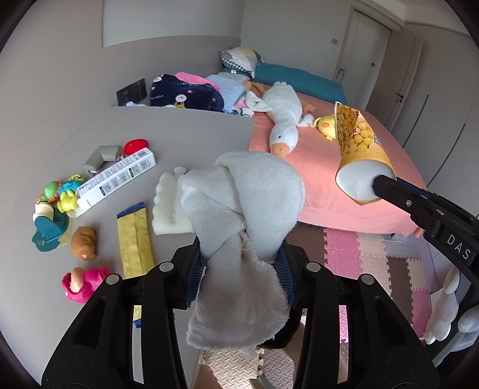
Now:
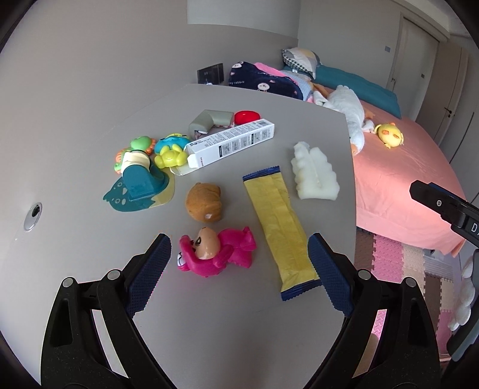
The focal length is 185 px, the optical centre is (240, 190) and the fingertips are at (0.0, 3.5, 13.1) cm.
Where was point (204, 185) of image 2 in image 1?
[83, 229]
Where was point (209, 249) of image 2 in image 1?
[76, 285]
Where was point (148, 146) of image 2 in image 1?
[54, 192]
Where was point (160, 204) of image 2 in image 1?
[63, 244]
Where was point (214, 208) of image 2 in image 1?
[84, 250]
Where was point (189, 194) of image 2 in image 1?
[71, 239]
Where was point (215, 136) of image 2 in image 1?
[98, 177]
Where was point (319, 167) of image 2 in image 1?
[178, 198]
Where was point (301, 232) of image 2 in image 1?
[144, 271]
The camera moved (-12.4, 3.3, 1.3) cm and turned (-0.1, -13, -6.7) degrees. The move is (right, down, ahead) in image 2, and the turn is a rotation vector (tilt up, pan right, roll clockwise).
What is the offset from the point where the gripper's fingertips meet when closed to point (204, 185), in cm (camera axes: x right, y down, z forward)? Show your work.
Same point in image 1: (83, 229)
Lens distortion: too large to triangulate
Estimated depth ≈ 19.0 cm
Right of the camera = (x − centre x) × depth / focal length = (204 − 240) × 19.0 / 185 = -3.7 cm
Down from the camera = (y − centre y) × depth / focal length = (185 − 190) × 19.0 / 185 = -0.5 cm
Offset = (right, down, depth) − fingertips = (-3.7, -0.5, 19.0) − (0.0, 3.5, 13.1) = (-3.7, -4.0, 5.9) cm
Would the fingertips close on that exact spot? no
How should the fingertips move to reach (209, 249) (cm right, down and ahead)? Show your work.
Same point in image 1: (76, 285)
Lens distortion: too large to triangulate
Estimated depth ≈ 13.4 cm
Right of the camera ≈ -2.4 cm
Down from the camera ≈ 4.5 cm
Offset = (right, down, depth) − fingertips = (-2.4, 4.5, 13.4) − (0.0, 3.5, 13.1) = (-2.4, 1.0, 0.3) cm
Would the fingertips close on that exact spot? maybe
